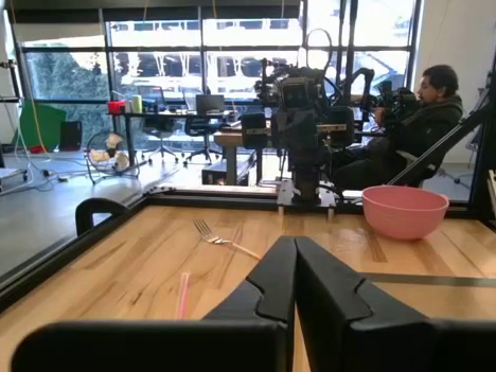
In this wrist-camera shot, is the bowl near column 404, row 210 to the right or the left of the pink straw? Answer: right
Which way, up or down in the image, would the bowl near column 404, row 210 have to slide to end up at the pink straw? Answer: down
For grasp planning: is the width of the bowl near column 404, row 210 less than 30cm? Return a boolean. Answer: true
